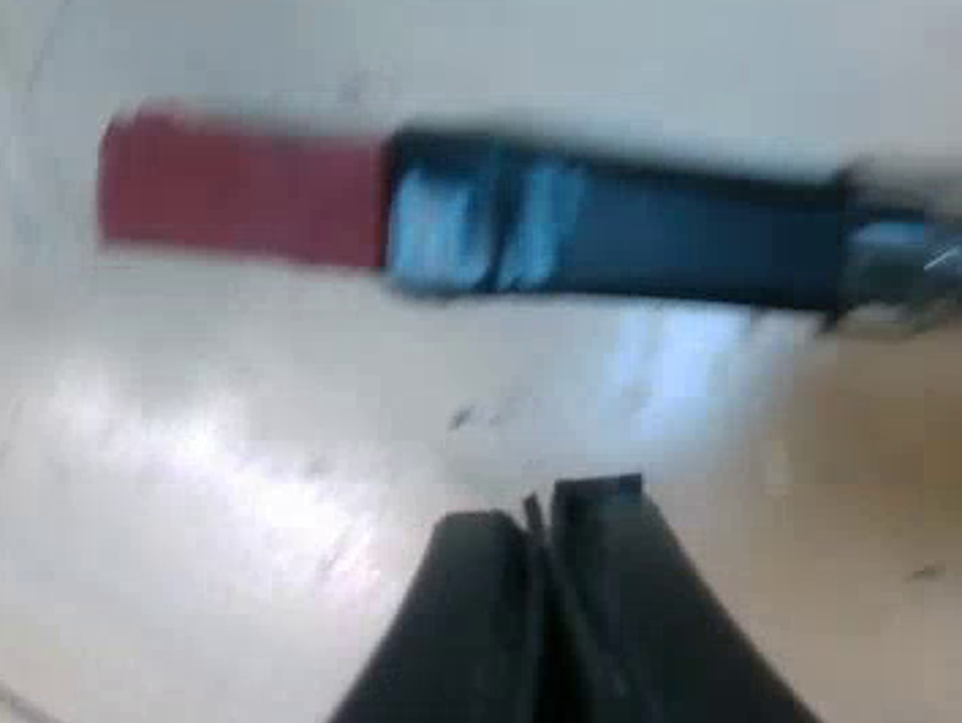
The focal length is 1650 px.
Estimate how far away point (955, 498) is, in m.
0.259
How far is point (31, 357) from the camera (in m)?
0.288
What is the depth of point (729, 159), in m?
0.265
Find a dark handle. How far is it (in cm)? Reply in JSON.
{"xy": [498, 216], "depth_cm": 24.5}
